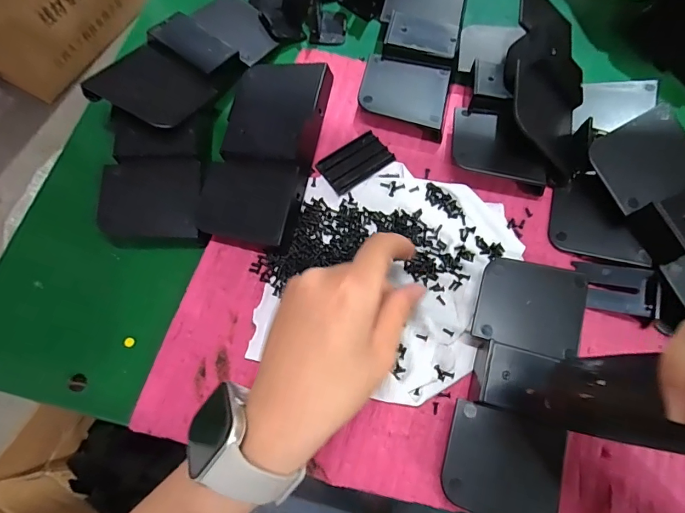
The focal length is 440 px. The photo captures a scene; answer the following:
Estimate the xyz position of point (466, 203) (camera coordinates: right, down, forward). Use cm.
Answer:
(9.6, -4.1, 33.0)

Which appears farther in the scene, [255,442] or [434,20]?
[434,20]

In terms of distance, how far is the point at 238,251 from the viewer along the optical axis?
0.332 metres

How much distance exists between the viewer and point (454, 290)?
307 mm

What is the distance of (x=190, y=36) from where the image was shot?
36.4cm

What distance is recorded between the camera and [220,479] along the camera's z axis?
214 mm

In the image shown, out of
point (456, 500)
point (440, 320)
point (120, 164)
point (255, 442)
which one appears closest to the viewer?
point (255, 442)

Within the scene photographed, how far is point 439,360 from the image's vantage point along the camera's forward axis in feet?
0.951

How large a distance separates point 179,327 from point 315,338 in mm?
141

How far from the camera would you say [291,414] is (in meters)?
0.219

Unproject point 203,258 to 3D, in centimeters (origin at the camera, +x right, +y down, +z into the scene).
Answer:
(-10.2, 0.2, 33.5)

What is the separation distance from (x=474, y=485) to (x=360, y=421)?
80 mm

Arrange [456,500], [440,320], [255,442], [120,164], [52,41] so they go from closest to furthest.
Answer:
[255,442] < [456,500] < [440,320] < [120,164] < [52,41]

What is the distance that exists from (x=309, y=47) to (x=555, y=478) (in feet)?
1.279

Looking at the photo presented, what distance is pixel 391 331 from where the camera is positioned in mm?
248

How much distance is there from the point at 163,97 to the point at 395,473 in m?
0.319

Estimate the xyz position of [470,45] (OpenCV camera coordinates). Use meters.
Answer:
(0.113, -0.185, 0.378)

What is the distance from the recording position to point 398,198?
33.5cm

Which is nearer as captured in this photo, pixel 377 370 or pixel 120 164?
pixel 377 370

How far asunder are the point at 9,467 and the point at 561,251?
0.961 metres

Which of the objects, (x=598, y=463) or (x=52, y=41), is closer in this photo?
(x=598, y=463)

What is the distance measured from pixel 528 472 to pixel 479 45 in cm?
33.9

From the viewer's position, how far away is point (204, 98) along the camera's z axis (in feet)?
1.182
